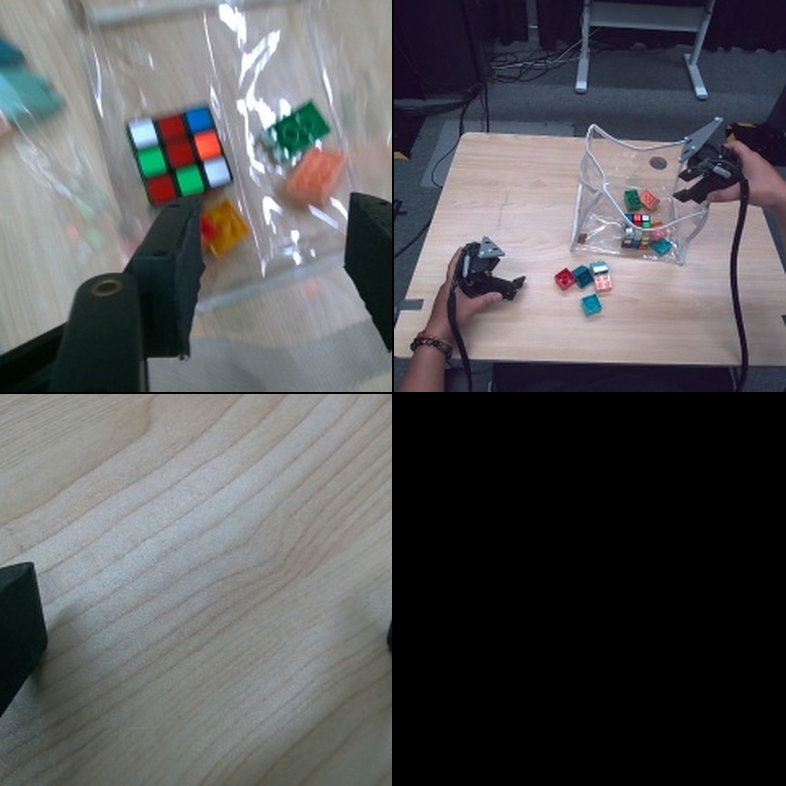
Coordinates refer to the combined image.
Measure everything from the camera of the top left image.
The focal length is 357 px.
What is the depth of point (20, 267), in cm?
24.9
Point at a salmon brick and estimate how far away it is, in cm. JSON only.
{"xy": [315, 173], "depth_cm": 29.0}
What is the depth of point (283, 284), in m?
0.288
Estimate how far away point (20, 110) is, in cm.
23.5
